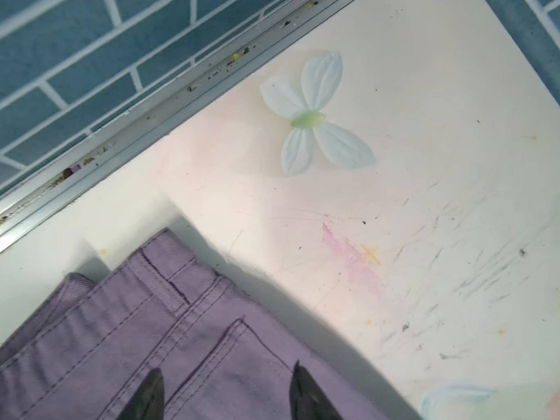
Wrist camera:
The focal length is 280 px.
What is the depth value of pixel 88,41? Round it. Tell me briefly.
Close to 15 cm.
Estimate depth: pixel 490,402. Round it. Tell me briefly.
28 cm, roughly.
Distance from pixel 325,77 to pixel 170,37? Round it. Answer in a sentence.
The distance is about 14 cm.
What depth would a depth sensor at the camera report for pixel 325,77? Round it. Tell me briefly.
27 cm.
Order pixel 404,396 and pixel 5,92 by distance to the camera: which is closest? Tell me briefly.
Pixel 5,92, it seems.
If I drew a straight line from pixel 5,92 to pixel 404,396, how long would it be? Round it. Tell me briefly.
About 36 cm apart.
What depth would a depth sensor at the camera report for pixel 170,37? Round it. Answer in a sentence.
I'd estimate 20 cm.
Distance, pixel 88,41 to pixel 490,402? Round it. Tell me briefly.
Straight line: 42 cm.
